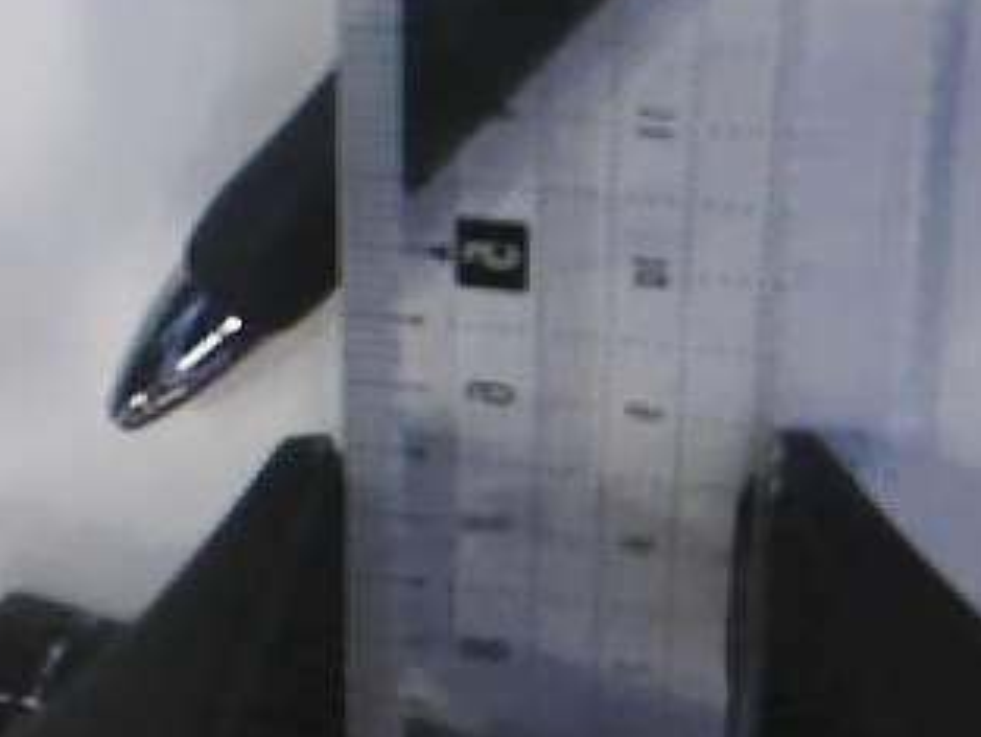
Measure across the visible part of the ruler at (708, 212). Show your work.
Physical size ~ 4.2 cm
Opposite edges: (342, 217), (915, 210)
Apparent size = sqrt((915 - 342)**2 + (217 - 210)**2) = 573 px
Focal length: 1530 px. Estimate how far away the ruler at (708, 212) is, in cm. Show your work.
Depth = focal length * physical size / apparent size = 1530 * 4.2 / 573 = 11.2 cm
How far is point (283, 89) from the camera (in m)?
0.117
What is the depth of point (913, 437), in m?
0.117
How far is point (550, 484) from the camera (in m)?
0.115
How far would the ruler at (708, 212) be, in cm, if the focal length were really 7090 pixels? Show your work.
Depth = focal length * physical size / apparent size = 7090 * 4.2 / 573 = 52.0 cm
